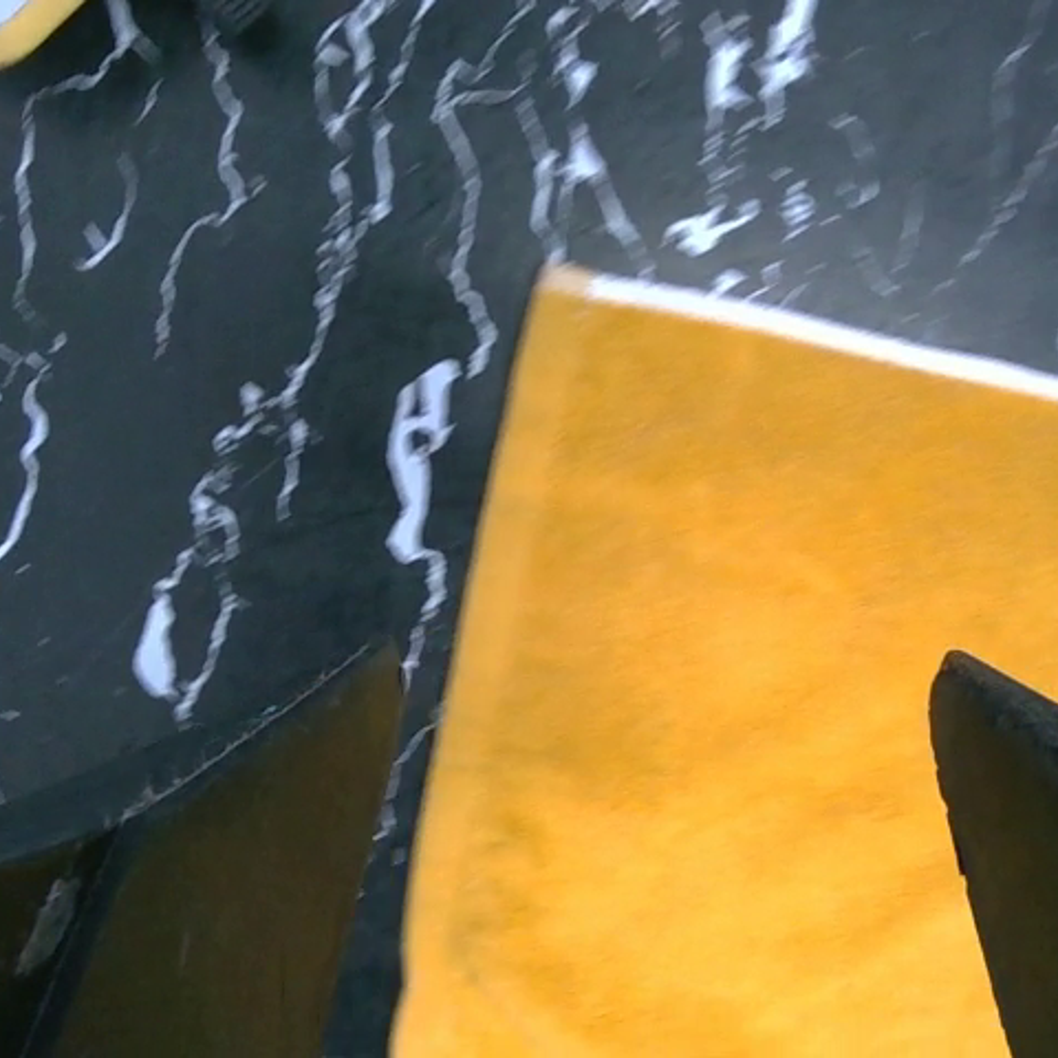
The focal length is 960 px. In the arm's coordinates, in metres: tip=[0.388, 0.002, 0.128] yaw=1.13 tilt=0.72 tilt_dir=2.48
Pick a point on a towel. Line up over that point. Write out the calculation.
Towel: pixel (810, 501)
Spot straight below the gripper: (592, 538)
Error right in the picture: about 0.060 m
Error up in the picture: about 0.008 m
Picture right, in the arm's axes = (cos(yaw), sin(yaw)) = (cos(1.13), sin(1.13)) = (0.427, 0.904)
Picture up, in the arm's axes = (-sin(yaw), cos(yaw)) = (-0.904, 0.427)
Move = error right * picture right + error up * picture up = 0.060 * (0.427, 0.904) + 0.008 * (-0.904, 0.427) = (0.018, 0.058) m
Target = tip + move = (0.388, 0.002) + (0.018, 0.058) = (0.406, 0.060) m
Length of the move = sqrt(0.018^2 + 0.058^2) = 0.061 m
Lined up already (within 0.02 m)? 0.061 >= 0.02, so no
